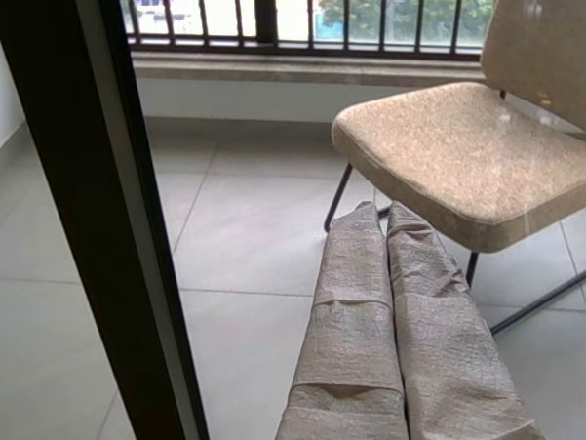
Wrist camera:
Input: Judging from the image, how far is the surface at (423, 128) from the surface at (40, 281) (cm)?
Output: Approx. 105cm
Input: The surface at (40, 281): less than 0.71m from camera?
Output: No
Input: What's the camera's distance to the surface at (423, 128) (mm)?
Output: Approx. 1498mm
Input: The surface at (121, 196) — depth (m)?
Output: Approx. 0.68m
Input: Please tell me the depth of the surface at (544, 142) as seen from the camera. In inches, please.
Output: Approx. 57in
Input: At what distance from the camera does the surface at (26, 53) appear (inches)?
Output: Approx. 23in
